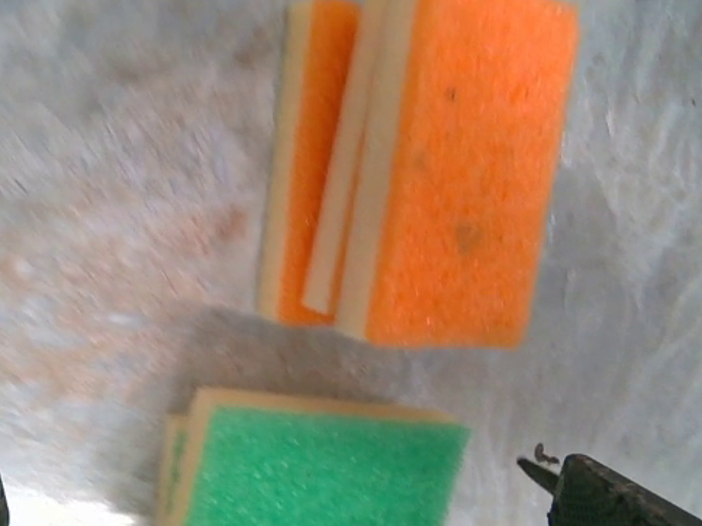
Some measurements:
1. Would lining up on the pale orange sponge @ (473, 73) mean heading right? (Y/N)
Y.
2. Is it an upward or downward move in the gripper's image to point at the pale orange sponge @ (473, 73)?
Up.
3. Approach-axis distance from fingertips to the pale orange sponge @ (473, 73), please. I need it in cm.
About 11.0 cm.
